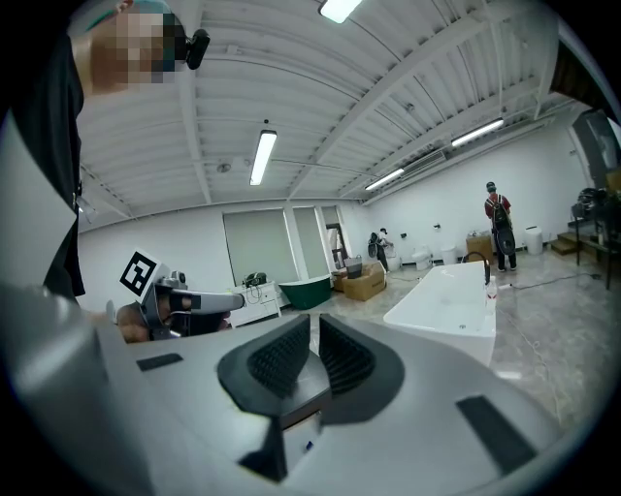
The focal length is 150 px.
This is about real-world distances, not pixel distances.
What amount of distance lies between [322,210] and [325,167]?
2.021 metres

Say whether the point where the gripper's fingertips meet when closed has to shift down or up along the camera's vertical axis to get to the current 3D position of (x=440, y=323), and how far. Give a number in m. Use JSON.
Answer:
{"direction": "down", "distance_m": 0.428}

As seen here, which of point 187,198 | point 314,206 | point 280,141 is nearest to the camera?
point 280,141

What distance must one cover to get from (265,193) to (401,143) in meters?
3.257

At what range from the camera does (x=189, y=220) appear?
8.551ft

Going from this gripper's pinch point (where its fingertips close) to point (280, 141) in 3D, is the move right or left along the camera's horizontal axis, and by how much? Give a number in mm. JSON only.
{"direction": "left", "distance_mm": 542}

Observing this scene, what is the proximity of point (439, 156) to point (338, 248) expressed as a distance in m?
3.808

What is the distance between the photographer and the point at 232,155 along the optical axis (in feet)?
6.232

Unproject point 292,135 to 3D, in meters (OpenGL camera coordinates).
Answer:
(-0.357, 1.619, -1.870)

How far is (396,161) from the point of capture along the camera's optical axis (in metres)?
2.769

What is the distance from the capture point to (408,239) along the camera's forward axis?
4213 mm

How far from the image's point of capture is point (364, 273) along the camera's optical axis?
2.956 metres

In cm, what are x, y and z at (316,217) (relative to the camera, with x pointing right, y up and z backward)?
(0.9, 79.1, -436.2)

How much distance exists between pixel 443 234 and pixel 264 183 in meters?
4.802

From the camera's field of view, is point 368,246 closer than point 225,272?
No

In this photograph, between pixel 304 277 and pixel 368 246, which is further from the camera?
pixel 368 246

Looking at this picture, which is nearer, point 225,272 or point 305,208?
point 225,272

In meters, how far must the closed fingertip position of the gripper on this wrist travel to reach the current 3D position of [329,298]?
3.486

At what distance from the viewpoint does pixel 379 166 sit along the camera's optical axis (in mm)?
3139

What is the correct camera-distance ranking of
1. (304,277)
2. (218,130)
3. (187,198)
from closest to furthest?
(218,130) → (187,198) → (304,277)

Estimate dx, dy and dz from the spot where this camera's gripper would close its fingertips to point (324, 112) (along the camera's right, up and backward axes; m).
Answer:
(0.114, 1.806, -1.460)

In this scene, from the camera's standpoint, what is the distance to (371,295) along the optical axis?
276.4cm

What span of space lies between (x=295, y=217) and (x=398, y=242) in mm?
3451

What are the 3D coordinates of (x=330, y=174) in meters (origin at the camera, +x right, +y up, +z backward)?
(0.335, 1.669, -3.339)

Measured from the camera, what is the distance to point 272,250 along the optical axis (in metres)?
3.555

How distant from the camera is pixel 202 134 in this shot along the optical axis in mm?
1303

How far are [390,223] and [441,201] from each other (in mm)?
1772
